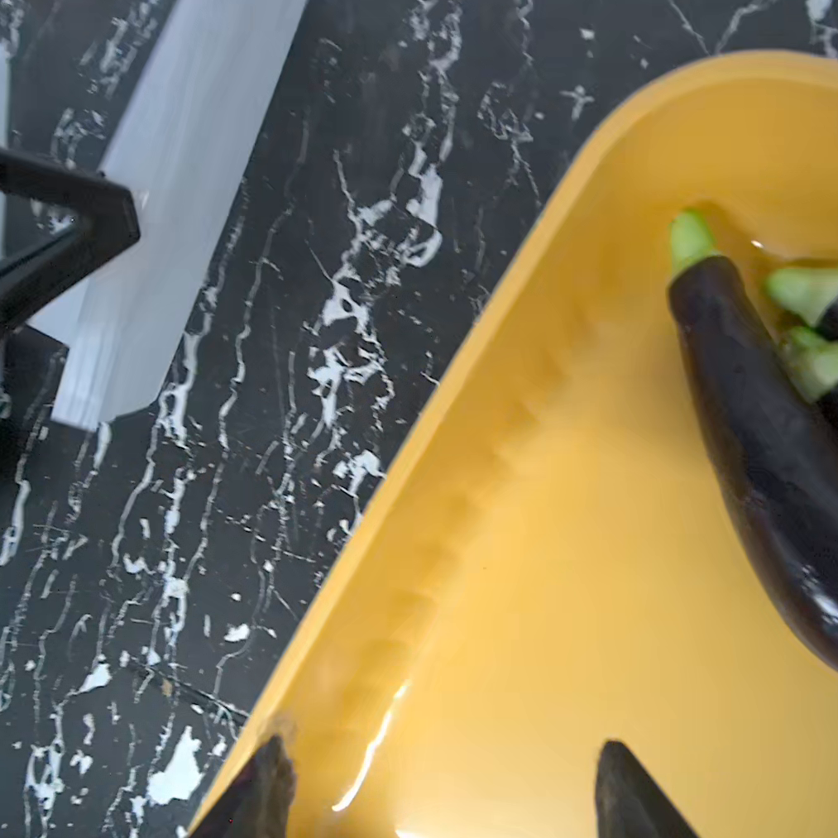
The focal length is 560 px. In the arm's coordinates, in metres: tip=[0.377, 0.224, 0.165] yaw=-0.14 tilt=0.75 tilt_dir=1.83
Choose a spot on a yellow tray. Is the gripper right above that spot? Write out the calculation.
Yellow tray: at (541, 610)
Where the gripper would land: (566, 665)
Error right in the image: about -0.010 m
Error up in the image: about 0.020 m
Image right, in the arm's axes = (cos(yaw), sin(yaw)) = (cos(-0.14), sin(-0.14)) = (0.990, -0.140)
Image up, in the arm's axes = (-sin(yaw), cos(yaw)) = (0.140, 0.990)
Move = error right * image right + error up * image up = -0.010 * (0.990, -0.140) + 0.020 * (0.140, 0.990) = (-0.007, 0.021) m
Target = tip + move = (0.377, 0.224) + (-0.007, 0.021) = (0.370, 0.245) m
Length of the move = sqrt((-0.007)^2 + 0.021^2) = 0.022 m
Lined up (within 0.02 m)? 0.022 >= 0.02, so no
